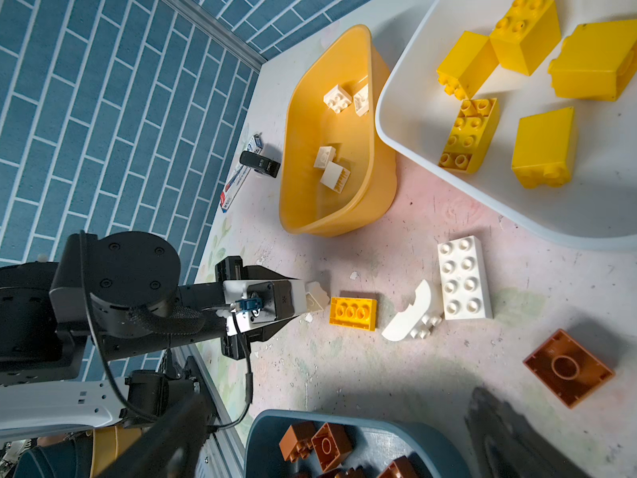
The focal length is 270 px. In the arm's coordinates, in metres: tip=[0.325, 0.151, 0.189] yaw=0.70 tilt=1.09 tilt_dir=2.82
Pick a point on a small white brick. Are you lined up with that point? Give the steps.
Small white brick: pixel (462, 261)
Spot straight below the gripper: (487, 383)
Gap right in the image ≈ 0.006 m (measured parallel to the ground, though from here the point appears left of the landing spot)
Gap up in the image ≈ 0.088 m
Image right, in the arm's axes = (cos(yaw), sin(yaw)) = (cos(0.70), sin(0.70)) = (0.765, 0.644)
Image up, in the arm's axes = (-sin(yaw), cos(yaw)) = (-0.644, 0.765)
Move = gap right * image right + gap up * image up = 0.006 * (0.765, 0.644) + 0.088 * (-0.644, 0.765) = (-0.052, 0.071) m
Target = tip + move = (0.325, 0.151) + (-0.052, 0.071) = (0.273, 0.222) m
Distance to move = sqrt((-0.052)^2 + 0.071^2) = 0.088 m
Lined up (within 0.02 m)? 0.088 >= 0.02, so no
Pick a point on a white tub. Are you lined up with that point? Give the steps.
White tub: pixel (632, 201)
Spot straight below the gripper: (487, 383)
Gap right in the image ≈ 0.110 m
Gap up in the image ≈ 0.105 m
Image right, in the arm's axes = (cos(yaw), sin(yaw)) = (cos(0.70), sin(0.70)) = (0.765, 0.644)
Image up, in the arm's axes = (-sin(yaw), cos(yaw)) = (-0.644, 0.765)
Move = gap right * image right + gap up * image up = 0.110 * (0.765, 0.644) + 0.105 * (-0.644, 0.765) = (0.017, 0.151) m
Target = tip + move = (0.325, 0.151) + (0.017, 0.151) = (0.342, 0.302) m
Distance to move = sqrt(0.017^2 + 0.151^2) = 0.152 m
Lined up (within 0.02 m)? 0.152 >= 0.02, so no
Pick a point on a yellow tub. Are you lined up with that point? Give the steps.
Yellow tub: pixel (350, 128)
Spot straight below the gripper: (487, 383)
Gap right in the image ≈ -0.116 m
Gap up in the image ≈ 0.320 m
Image right, in the arm's axes = (cos(yaw), sin(yaw)) = (cos(0.70), sin(0.70)) = (0.765, 0.644)
Image up, in the arm's axes = (-sin(yaw), cos(yaw)) = (-0.644, 0.765)
Move = gap right * image right + gap up * image up = -0.116 * (0.765, 0.644) + 0.320 * (-0.644, 0.765) = (-0.295, 0.170) m
Target = tip + move = (0.325, 0.151) + (-0.295, 0.170) = (0.030, 0.321) m
Distance to move = sqrt((-0.295)^2 + 0.170^2) = 0.340 m
Lined up (within 0.02 m)? 0.340 >= 0.02, so no
